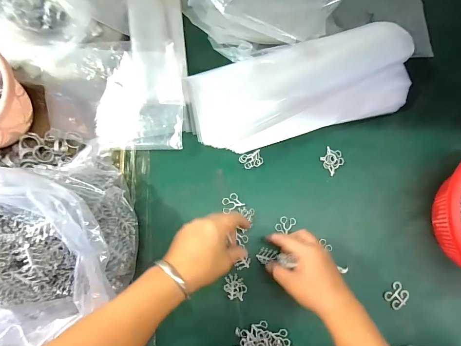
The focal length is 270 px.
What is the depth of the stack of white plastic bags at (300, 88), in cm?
43.1
